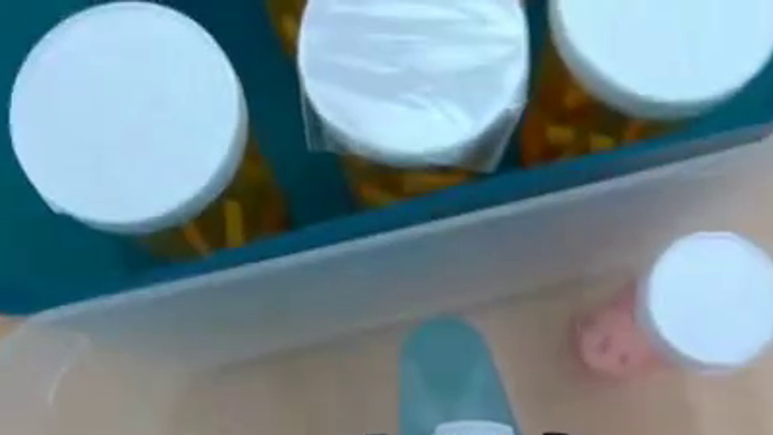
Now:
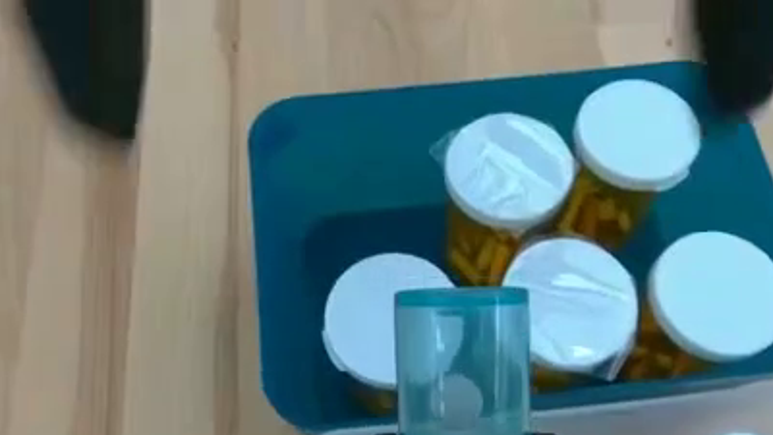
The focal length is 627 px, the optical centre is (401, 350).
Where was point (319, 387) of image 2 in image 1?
[43, 247]
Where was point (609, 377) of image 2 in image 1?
[488, 167]
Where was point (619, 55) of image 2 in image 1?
out of view
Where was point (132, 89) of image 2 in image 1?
moved
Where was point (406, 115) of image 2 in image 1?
out of view
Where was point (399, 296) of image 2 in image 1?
moved
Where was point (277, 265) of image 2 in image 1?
out of view
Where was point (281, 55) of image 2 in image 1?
out of view
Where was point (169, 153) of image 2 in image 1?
out of view
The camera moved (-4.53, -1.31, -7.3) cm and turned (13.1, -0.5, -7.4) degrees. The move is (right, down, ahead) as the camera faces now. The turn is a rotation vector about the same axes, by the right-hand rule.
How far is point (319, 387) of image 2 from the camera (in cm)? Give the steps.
Match in image 1: (43, 247)
Lens distortion: small
Without the rotation = (43, 247) rotated by (-13.1, 0.5, 7.4) degrees = (64, 347)
Shift in x = 64 - 319 = -255 px
Pixels from centre = 64 - 401 = -337 px
Depth = (focal length * move right - pixels from centre * move ahead) / shift = (627 * (-4.53) - (-337) * (-7.3)) / (-255) = (-2840.31 - 2460.1) / (-255) = -5300.41 / (-255) = 20.8 cm
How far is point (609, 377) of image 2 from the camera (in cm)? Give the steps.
Match in image 1: (488, 167)
Lens distortion: small
Without the rotation = (488, 167) rotated by (-13.1, 0.5, 7.4) degrees = (503, 327)
Shift in x = 503 - 609 = -106 px
Pixels from centre = 503 - 401 = 102 px
Depth = (focal length * move right - pixels from centre * move ahead) / shift = (627 * (-4.53) - 102 * (-7.3)) / (-106) = (-2840.31 - (-744.6)) / (-106) = -2095.71 / (-106) = 19.8 cm
